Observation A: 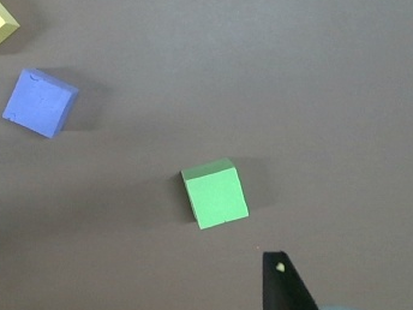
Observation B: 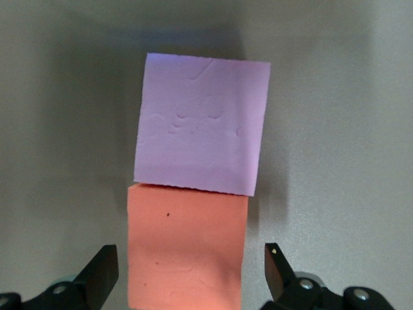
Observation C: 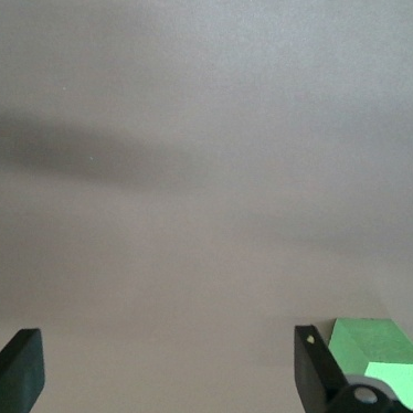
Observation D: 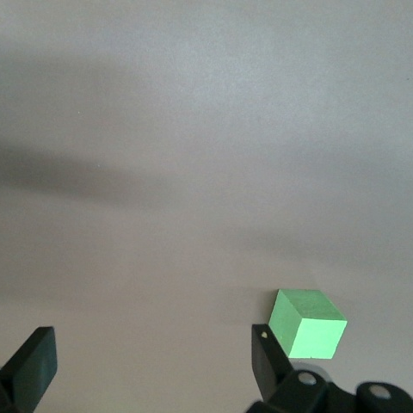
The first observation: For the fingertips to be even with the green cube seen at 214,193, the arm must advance 35.5 centimeters.
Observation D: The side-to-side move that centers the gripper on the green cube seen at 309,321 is 16.5 centimeters right.
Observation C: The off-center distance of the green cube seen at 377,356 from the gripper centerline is 16.6 centimeters right.
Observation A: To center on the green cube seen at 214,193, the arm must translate right.
